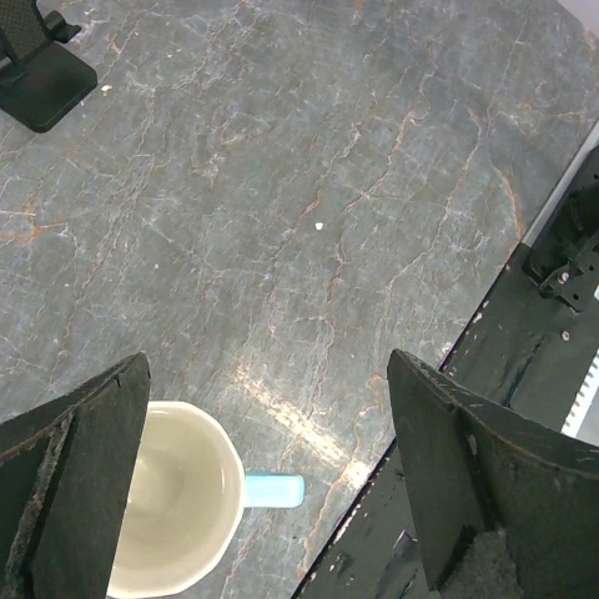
Operator: What direction, left or right, puts the gripper in line with the cream mug located at (x=190, y=492)? Tell me briefly.
Robot: Left, judging by the image.
Operator: How far is the cream mug located at (x=190, y=492) from me, looking through this camera in cm? Round it. Tell me briefly.
Robot: Roughly 26 cm.
